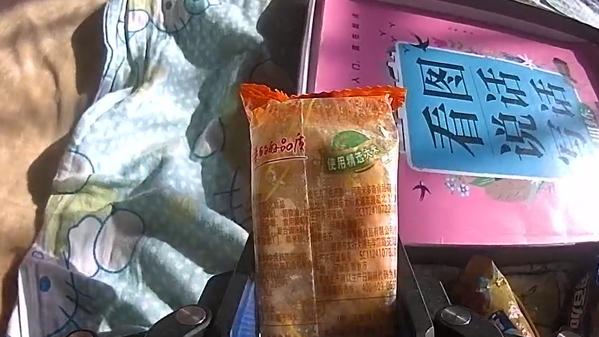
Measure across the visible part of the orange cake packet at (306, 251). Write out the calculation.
Actual size ≈ 3.7 cm
Edges: (255, 255), (396, 245)
Apparent size = √((396 − 255)² + (255 − 245)²) = 141 px
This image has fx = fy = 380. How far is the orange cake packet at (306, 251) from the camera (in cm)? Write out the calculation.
Distance from the camera = focal length × actual size / apparent size = 380 × 3.7 / 141 = 10.0 cm
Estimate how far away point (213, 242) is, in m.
0.162
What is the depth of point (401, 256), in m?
0.102
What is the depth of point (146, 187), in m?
0.172
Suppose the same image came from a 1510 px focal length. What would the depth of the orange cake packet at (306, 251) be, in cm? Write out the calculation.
Distance from the camera = focal length × actual size / apparent size = 1510 × 3.7 / 141 = 39.6 cm
